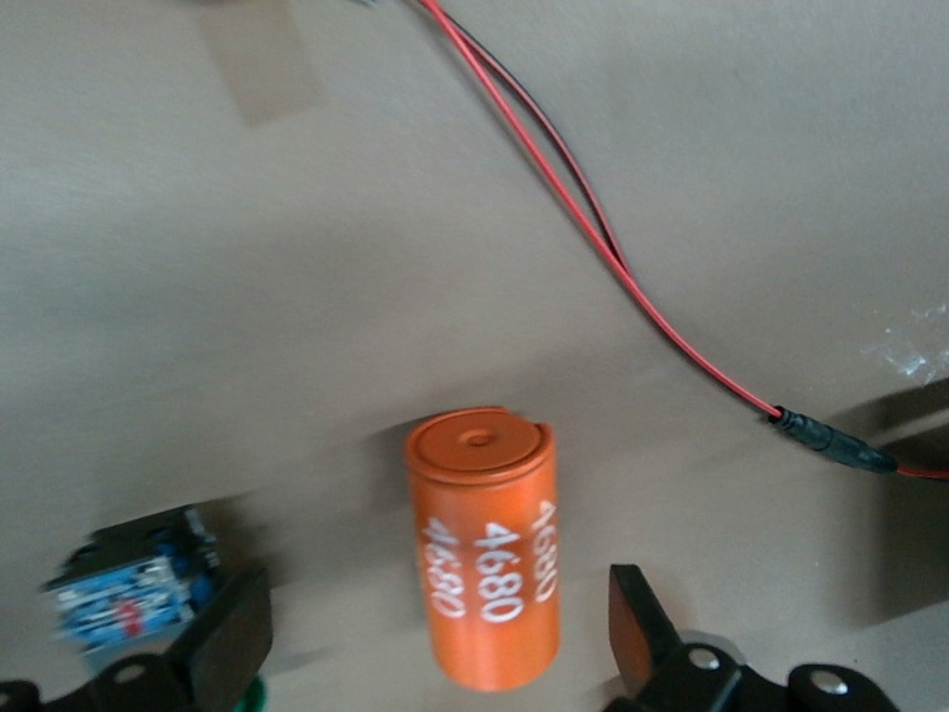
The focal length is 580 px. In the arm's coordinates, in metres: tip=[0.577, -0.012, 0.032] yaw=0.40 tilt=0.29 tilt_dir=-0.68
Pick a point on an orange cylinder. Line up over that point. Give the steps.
Orange cylinder: at (491, 558)
Where the gripper would land: (441, 570)
Error right in the picture ≈ 0.014 m
Error up in the picture ≈ 0.006 m
Picture right, in the arm's axes = (cos(yaw), sin(yaw)) = (cos(0.40), sin(0.40)) = (0.921, 0.389)
Picture up, in the arm's axes = (-sin(yaw), cos(yaw)) = (-0.389, 0.921)
Move = error right * picture right + error up * picture up = 0.014 * (0.921, 0.389) + 0.006 * (-0.389, 0.921) = (0.011, 0.011) m
New position = tip + move = (0.577, -0.012) + (0.011, 0.011) = (0.588, -0.001) m
Length of the move = sqrt(0.011^2 + 0.011^2) = 0.016 m
Lined up before the move (within 0.02 m)? 0.016 < 0.02, so yes
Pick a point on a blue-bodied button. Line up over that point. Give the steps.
Blue-bodied button: at (128, 595)
Where the gripper would land: (441, 570)
Error right in the picture ≈ -0.092 m
Error up in the picture ≈ -0.005 m
Picture right, in the arm's axes = (cos(yaw), sin(yaw)) = (cos(0.40), sin(0.40)) = (0.921, 0.389)
Picture up, in the arm's axes = (-sin(yaw), cos(yaw)) = (-0.389, 0.921)
Move = error right * picture right + error up * picture up = -0.092 * (0.921, 0.389) + (-0.005) * (-0.389, 0.921) = (-0.083, -0.040) m
New position = tip + move = (0.577, -0.012) + (-0.083, -0.040) = (0.494, -0.052) m
Length of the move = sqrt((-0.083)^2 + (-0.040)^2) = 0.092 m
Lined up before the move (within 0.02 m)? 0.092 >= 0.02, so no
